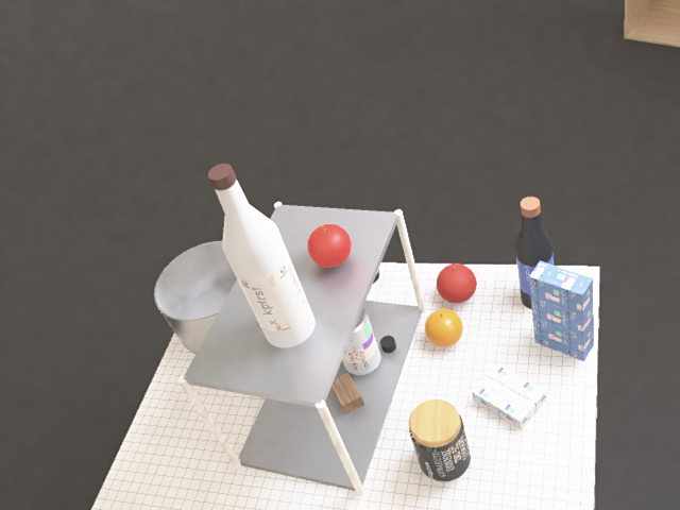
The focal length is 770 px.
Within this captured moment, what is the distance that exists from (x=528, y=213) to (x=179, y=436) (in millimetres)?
710

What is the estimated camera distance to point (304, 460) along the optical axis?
1.242m

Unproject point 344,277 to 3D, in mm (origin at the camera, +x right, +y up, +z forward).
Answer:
(7, -35, 1170)

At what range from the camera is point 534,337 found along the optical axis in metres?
1.296

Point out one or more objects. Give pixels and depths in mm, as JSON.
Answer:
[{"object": "jar", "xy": [439, 440], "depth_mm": 1092}, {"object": "box", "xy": [562, 309], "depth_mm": 1196}, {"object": "bottle", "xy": [261, 265], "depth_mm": 982}]

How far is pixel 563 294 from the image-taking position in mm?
1168

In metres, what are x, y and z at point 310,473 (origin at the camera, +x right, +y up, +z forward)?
(-0.047, -0.348, 1.224)

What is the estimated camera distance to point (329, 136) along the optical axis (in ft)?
9.660

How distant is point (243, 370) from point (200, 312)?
1.562 ft

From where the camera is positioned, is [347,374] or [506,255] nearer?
[347,374]

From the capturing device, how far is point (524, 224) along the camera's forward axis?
4.052 ft

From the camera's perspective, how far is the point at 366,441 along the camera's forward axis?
1.240m

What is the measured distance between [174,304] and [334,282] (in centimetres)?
48.0

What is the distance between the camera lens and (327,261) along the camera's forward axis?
1.158 metres

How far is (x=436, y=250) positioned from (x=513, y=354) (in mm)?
1109

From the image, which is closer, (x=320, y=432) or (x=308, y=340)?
(x=308, y=340)

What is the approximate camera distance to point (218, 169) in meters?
0.922
